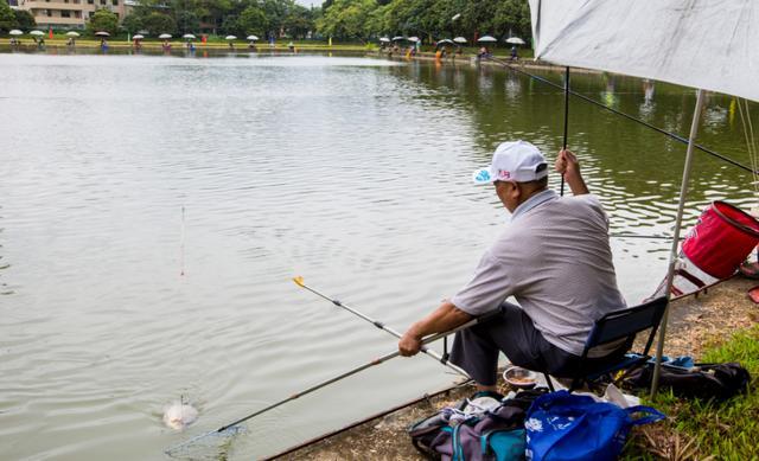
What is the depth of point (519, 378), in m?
3.38
